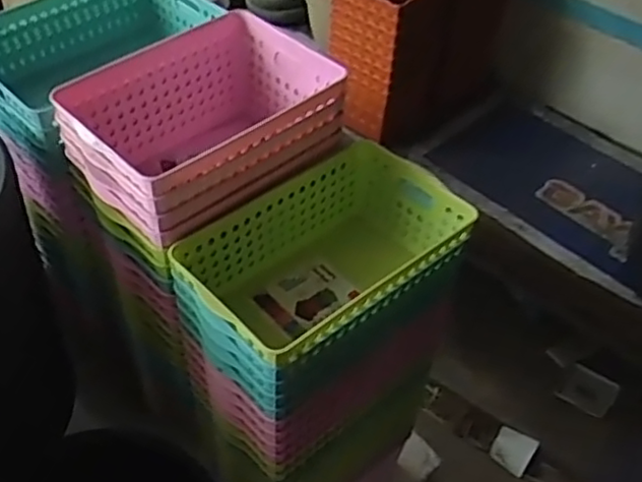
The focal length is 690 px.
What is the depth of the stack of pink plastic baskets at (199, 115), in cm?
74.6
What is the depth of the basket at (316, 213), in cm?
72.2
